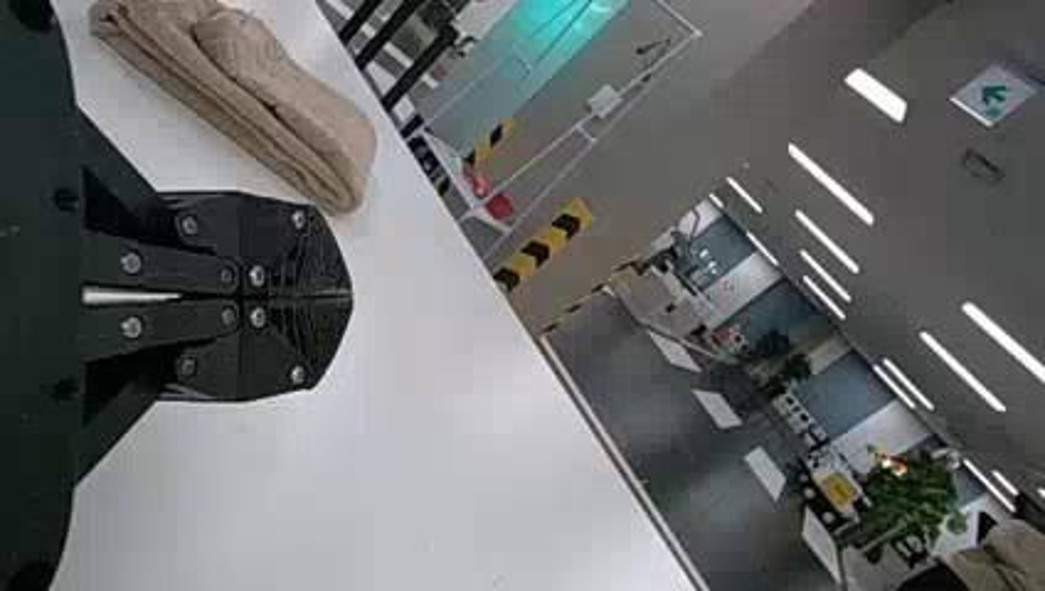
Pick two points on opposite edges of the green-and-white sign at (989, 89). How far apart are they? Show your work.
Actual size ~ 23.1 cm
Edge pixels: (978, 76), (1009, 114)
Size in pixels = sqrt((1009 - 978)**2 + (114 - 76)**2) = 49 px
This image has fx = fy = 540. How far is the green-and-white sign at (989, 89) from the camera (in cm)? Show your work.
Distance = focal length * actual size / size in pixels = 540 * 23.1 / 49 = 254.6 cm
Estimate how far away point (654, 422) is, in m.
4.281
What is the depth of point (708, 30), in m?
2.245
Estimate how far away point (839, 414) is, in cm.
971.4
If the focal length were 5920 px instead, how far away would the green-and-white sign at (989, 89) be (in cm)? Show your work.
Distance = focal length * actual size / size in pixels = 5920 * 23.1 / 49 = 2790.9 cm
